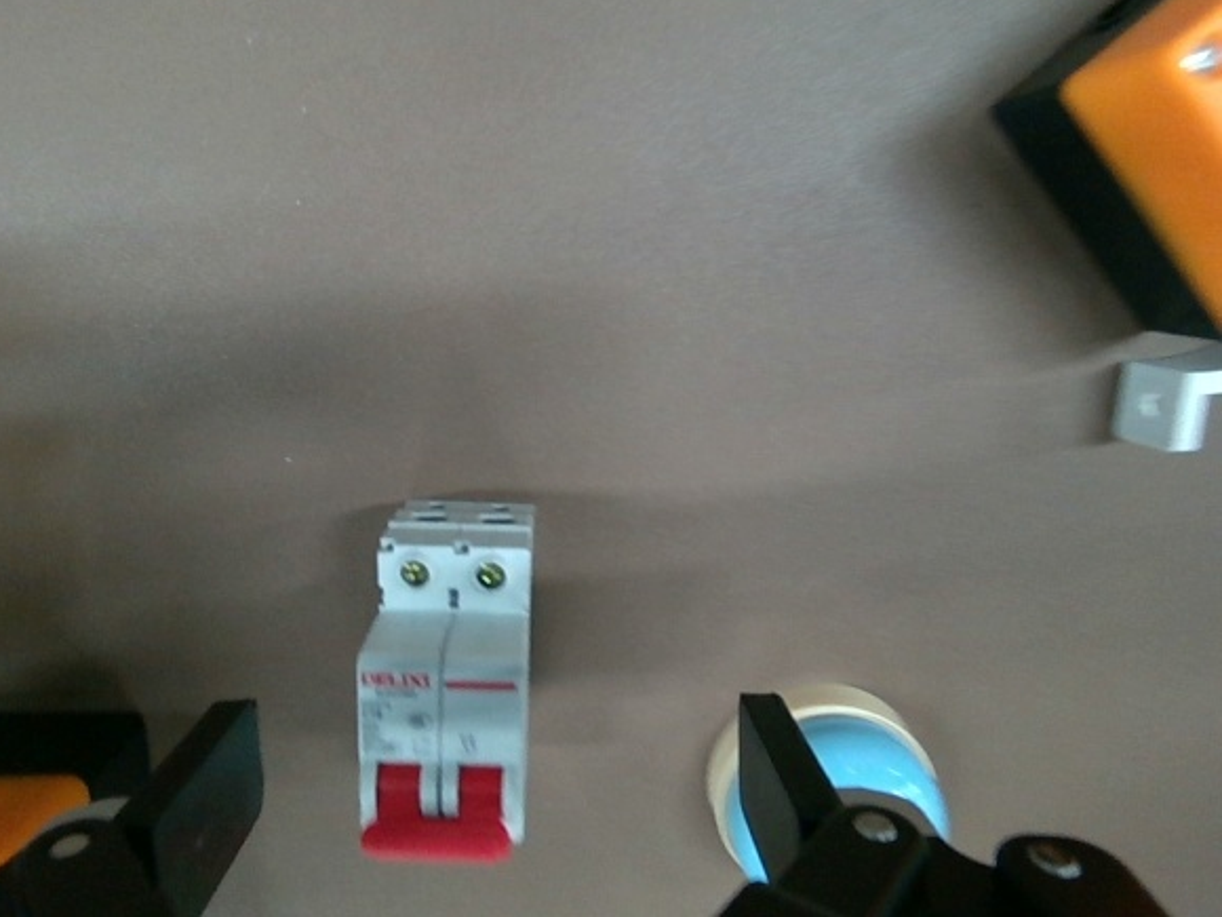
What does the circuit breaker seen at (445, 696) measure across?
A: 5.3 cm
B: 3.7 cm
B
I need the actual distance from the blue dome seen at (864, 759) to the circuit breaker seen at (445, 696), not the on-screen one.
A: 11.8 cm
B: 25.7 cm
A
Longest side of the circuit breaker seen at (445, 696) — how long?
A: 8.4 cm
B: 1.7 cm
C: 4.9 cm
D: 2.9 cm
A
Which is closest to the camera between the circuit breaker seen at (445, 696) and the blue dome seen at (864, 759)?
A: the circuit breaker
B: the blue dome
A
